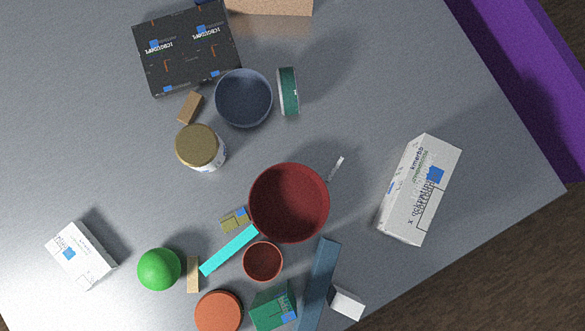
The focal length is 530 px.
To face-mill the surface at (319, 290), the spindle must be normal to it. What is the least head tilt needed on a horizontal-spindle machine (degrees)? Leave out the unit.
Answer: 90
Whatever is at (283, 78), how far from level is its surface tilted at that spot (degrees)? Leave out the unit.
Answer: 18
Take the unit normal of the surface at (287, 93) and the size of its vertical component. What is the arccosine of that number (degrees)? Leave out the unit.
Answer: 18
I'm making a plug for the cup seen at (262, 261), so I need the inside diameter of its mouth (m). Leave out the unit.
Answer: 0.066
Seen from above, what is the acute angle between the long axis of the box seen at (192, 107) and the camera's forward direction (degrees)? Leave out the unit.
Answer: 24
